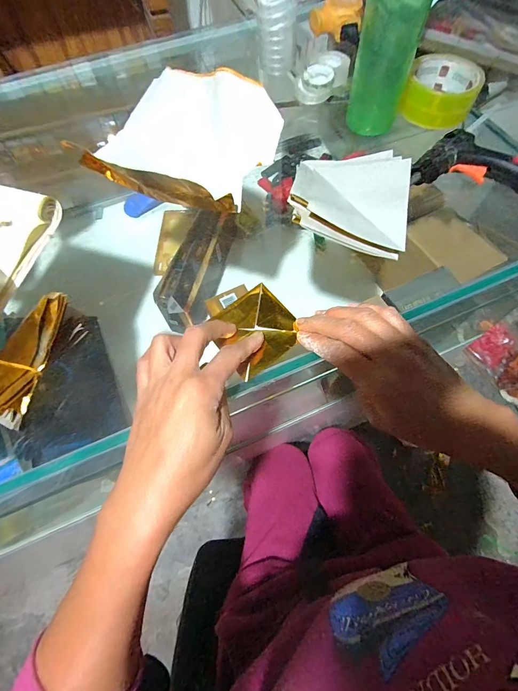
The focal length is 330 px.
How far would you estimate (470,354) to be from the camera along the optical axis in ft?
3.816

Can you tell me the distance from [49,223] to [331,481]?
1.874 ft

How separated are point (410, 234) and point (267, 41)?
32.6 cm

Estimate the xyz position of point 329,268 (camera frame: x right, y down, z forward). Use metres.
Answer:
(0.128, -0.140, 0.595)

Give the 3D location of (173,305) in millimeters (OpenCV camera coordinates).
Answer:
(-118, -55, 452)

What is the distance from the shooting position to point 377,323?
25.5cm

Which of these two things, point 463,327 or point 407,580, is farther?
point 463,327

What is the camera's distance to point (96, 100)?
112.6 centimetres

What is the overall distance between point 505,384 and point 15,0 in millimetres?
2140

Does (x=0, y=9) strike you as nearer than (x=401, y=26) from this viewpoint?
No

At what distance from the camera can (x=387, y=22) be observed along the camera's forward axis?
0.327 m

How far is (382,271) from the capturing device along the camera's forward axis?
561mm

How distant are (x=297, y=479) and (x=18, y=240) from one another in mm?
540

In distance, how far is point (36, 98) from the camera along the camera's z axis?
106.7 cm

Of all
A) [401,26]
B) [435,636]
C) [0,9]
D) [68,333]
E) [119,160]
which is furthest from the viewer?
[0,9]

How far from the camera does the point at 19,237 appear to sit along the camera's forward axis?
1.114ft

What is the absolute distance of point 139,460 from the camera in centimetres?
21.6

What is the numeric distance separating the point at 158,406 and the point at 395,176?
313mm

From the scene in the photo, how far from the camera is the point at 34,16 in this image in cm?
115.9

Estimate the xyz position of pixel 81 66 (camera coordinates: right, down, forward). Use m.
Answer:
(-0.573, -0.903, 1.062)

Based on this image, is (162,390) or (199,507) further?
(199,507)

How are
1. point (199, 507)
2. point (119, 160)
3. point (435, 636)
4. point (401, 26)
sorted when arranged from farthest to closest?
point (199, 507) > point (119, 160) > point (401, 26) > point (435, 636)

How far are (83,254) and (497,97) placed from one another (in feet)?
3.405
